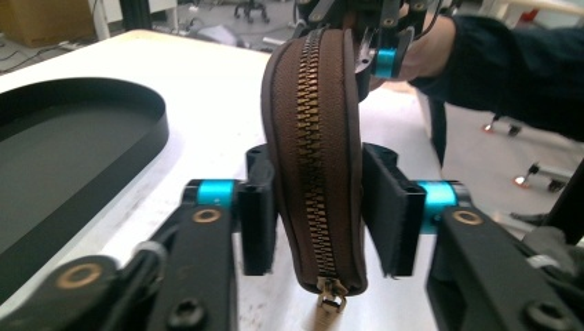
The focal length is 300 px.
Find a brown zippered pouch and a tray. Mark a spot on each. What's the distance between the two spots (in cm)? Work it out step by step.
Brown zippered pouch: at (309, 86), depth ≈ 8.5 cm
Tray: at (84, 127), depth ≈ 30.5 cm
Difference in the image plane ≈ 21.9 cm
Depth difference = 30.5 − 8.5 = 22.0 cm
Total distance = √(difference in the image plane² + depth difference²) = √(21.9² + 22.0²) = 31.0 cm
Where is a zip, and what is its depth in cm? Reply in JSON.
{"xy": [309, 145], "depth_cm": 8.6}
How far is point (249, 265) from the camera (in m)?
0.088
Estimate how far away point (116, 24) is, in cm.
197.4
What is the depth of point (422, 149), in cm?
36.0
